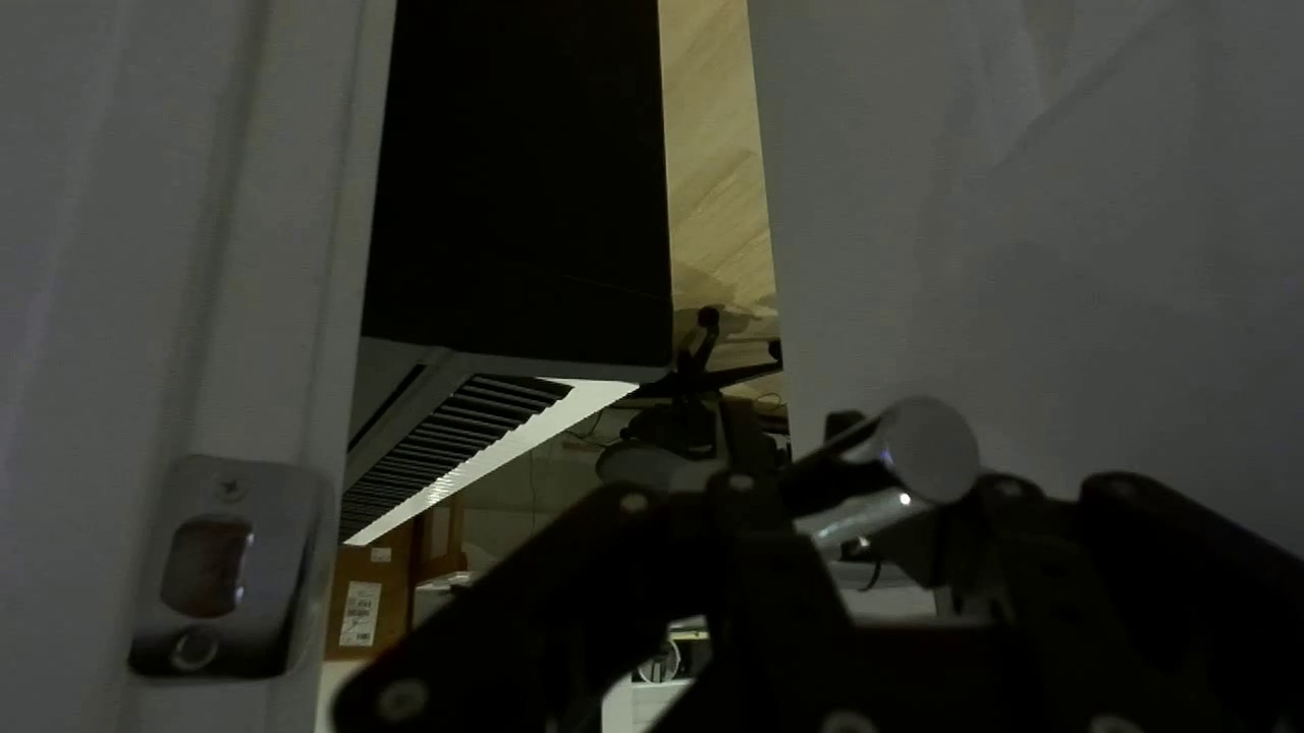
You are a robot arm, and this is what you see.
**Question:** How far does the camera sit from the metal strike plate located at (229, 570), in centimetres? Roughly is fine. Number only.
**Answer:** 20

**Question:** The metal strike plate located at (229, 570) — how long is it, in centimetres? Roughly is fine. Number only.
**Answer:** 6

